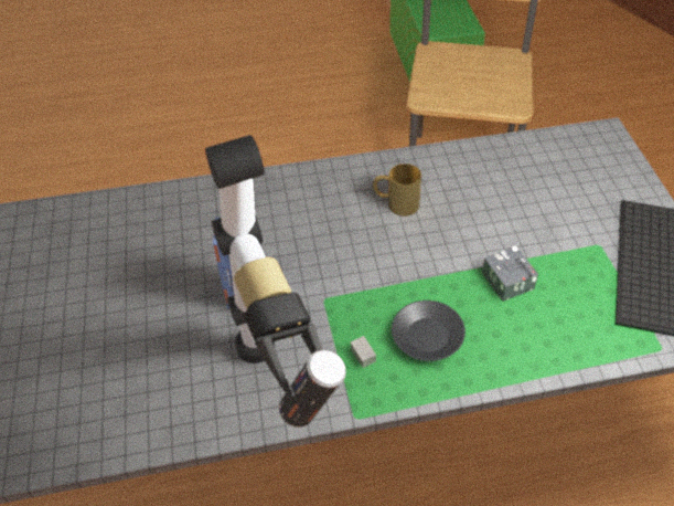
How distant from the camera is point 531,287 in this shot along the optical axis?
1575mm

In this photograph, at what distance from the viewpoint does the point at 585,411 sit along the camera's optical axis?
235.5cm

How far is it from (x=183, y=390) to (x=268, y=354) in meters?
0.474

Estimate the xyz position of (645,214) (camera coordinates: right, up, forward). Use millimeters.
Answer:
(699, 86, 1694)

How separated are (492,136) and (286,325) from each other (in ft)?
3.413

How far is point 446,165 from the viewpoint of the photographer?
184.6 cm

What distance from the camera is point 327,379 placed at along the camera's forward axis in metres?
0.986

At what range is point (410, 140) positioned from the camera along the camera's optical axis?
275.4 centimetres

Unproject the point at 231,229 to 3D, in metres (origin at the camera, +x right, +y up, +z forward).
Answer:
(-0.153, 0.035, 1.118)

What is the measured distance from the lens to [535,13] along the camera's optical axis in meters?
2.708

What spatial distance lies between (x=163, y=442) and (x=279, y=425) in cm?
20.7

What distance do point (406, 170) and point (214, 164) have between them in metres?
0.811

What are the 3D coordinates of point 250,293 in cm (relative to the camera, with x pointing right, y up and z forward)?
(-12.1, -5.7, 108.6)

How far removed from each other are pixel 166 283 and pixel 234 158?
0.708 metres

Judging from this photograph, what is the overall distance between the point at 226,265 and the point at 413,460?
3.551ft

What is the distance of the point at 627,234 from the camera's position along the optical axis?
1.657 m

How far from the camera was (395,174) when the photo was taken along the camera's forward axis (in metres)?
1.724

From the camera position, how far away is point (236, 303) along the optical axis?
137.2 cm
